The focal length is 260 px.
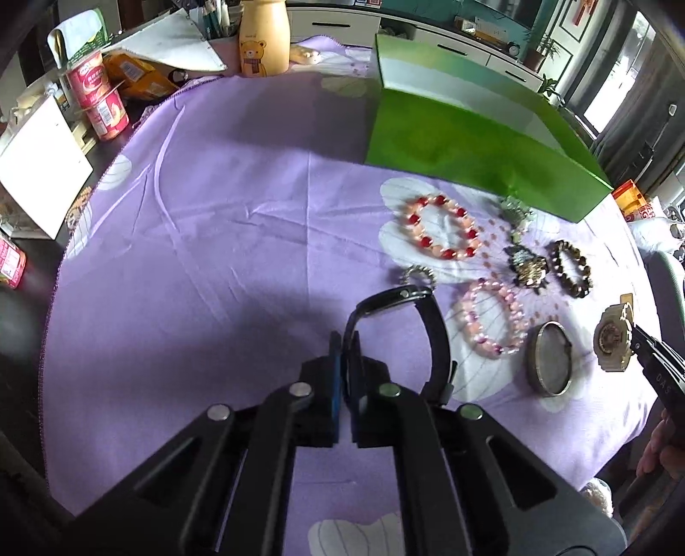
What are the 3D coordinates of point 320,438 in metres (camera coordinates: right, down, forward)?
(-0.007, 0.050, 0.067)

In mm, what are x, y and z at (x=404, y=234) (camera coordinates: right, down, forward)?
(43, -26, 180)

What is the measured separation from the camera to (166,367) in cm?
12.0

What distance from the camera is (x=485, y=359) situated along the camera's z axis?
0.147 meters

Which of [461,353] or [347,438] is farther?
[461,353]

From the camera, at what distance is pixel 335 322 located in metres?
0.146

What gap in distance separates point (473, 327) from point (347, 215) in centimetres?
11.4

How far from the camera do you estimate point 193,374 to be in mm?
121

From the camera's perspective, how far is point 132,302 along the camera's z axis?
0.434 feet

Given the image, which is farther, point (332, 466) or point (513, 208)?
point (513, 208)

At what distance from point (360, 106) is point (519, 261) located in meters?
0.227

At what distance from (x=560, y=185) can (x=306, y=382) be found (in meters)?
0.276

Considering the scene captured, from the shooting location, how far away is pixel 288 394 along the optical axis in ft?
0.242

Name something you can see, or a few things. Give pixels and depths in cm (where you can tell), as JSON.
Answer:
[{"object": "pink bead bracelet", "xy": [492, 321]}, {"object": "bear bottle", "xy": [263, 38]}, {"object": "black watch", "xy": [395, 299], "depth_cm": 11.2}, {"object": "red-and-pink bead bracelet", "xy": [441, 226]}, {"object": "white box", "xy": [38, 170]}]

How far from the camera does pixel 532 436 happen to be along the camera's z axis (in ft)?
0.402

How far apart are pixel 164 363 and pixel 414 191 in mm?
215

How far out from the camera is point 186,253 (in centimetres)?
15.2

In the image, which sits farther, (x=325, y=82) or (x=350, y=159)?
(x=325, y=82)
